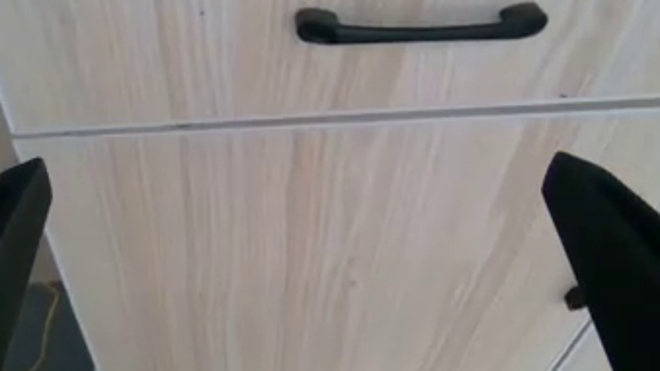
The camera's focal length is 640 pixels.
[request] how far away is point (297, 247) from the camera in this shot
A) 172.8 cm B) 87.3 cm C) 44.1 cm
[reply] C) 44.1 cm
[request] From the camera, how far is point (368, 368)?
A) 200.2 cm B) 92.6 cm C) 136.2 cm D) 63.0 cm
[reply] D) 63.0 cm
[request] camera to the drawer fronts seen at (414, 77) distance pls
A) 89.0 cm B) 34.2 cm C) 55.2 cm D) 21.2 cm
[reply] B) 34.2 cm
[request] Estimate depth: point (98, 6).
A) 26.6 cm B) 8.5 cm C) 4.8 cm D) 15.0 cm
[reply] A) 26.6 cm
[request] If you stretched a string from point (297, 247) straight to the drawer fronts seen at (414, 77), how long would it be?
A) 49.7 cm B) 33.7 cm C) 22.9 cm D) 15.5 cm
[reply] D) 15.5 cm
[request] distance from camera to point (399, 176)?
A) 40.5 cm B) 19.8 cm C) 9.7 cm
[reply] A) 40.5 cm
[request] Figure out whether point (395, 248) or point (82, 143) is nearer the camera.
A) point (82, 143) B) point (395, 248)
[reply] A) point (82, 143)
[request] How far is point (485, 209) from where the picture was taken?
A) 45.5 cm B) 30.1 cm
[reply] A) 45.5 cm
